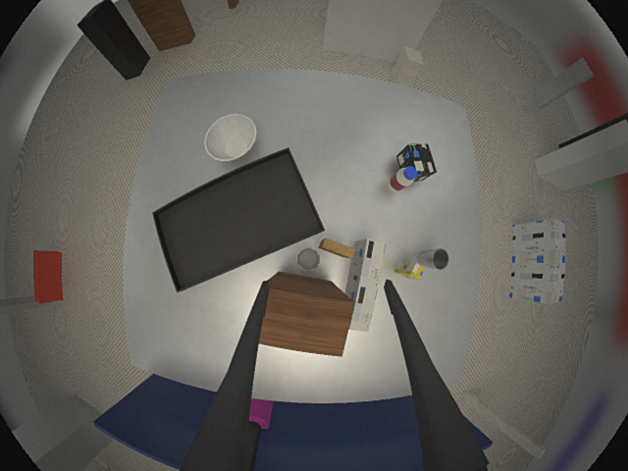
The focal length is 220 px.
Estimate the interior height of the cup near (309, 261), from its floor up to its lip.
Approximately 4.0 centimeters
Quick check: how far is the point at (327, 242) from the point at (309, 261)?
Approximately 10.1 centimeters
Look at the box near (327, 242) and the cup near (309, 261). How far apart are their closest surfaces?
Approximately 1.0 centimeters
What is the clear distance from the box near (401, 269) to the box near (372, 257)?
Approximately 7.5 centimeters
